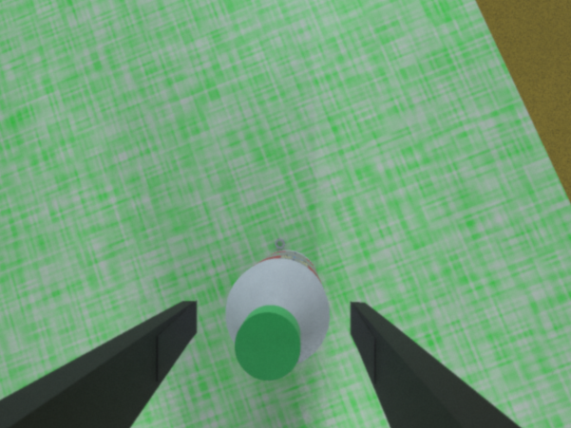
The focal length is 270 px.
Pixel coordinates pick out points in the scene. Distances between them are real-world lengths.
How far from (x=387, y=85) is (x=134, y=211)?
0.31 meters

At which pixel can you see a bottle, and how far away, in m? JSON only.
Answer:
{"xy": [275, 325], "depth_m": 0.124}

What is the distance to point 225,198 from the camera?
299mm

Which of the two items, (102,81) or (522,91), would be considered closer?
(102,81)

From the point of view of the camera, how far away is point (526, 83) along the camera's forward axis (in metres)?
1.00

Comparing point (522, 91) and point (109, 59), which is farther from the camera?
point (522, 91)

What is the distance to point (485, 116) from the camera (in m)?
0.29

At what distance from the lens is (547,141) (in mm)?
976

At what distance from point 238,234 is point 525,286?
11.73 inches

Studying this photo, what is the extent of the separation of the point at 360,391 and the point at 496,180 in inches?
10.17

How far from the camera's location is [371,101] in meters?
0.30

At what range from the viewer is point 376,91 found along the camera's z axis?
0.30 meters

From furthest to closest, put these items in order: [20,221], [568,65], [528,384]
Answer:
[568,65] → [20,221] → [528,384]

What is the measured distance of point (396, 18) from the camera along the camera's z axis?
303 mm

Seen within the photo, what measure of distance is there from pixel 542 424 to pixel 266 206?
34.8 centimetres

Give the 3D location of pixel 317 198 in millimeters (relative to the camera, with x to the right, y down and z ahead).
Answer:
(35, -16, 293)

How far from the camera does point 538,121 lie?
983 mm

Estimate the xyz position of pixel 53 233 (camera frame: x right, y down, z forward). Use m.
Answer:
(-0.257, 0.022, 0.307)
